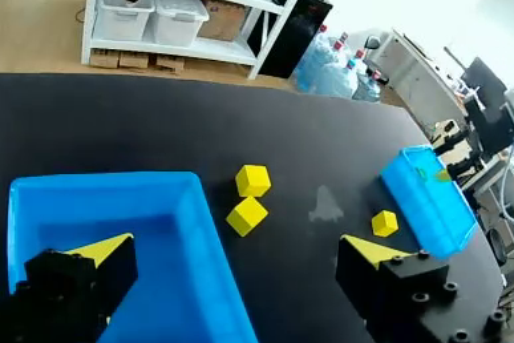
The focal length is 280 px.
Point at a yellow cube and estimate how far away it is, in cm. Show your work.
Position in the image: (247, 212)
Edge pixels: (232, 227), (259, 204)
Size in pixels = sqrt((259 - 232)^2 + (227 - 204)^2) = 35 px
Actual size ≈ 4.1 cm
Depth = focal length * actual size / size in pixels = 280 * 4.1 / 35 = 32.8 cm
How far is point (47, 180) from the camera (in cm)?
18.8
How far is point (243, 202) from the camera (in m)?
0.31
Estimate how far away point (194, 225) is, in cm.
24.8
